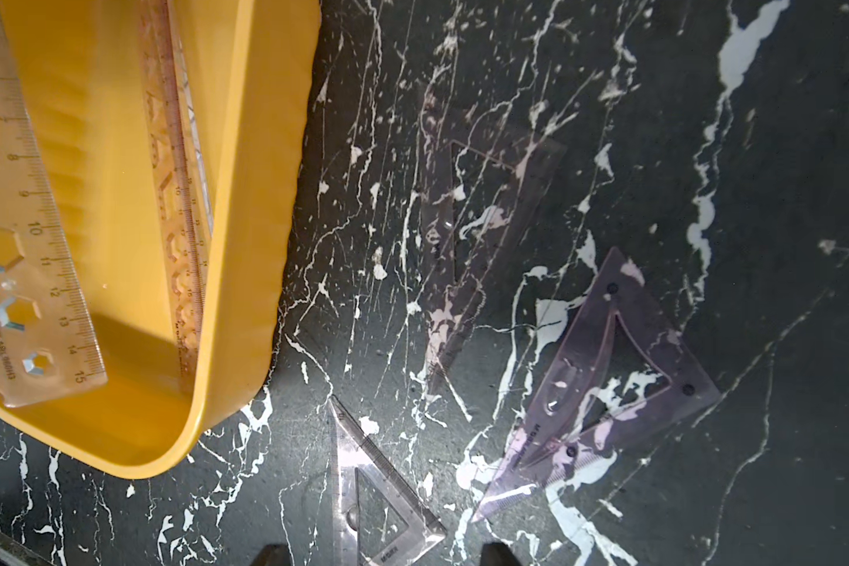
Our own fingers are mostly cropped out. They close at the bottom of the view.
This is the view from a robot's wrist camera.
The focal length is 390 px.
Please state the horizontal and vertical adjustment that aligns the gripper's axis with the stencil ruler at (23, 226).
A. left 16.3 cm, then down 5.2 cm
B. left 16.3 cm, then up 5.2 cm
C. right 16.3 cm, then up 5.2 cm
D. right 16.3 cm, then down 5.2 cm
B.

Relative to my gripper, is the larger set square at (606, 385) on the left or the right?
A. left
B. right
B.

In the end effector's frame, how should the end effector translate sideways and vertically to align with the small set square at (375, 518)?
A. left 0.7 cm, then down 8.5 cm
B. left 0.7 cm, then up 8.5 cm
A.

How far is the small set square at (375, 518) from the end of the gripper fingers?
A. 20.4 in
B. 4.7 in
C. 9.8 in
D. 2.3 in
B.

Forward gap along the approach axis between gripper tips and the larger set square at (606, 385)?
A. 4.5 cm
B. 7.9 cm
B.

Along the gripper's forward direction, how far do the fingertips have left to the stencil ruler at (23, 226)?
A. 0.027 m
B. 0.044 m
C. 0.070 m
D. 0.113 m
D.

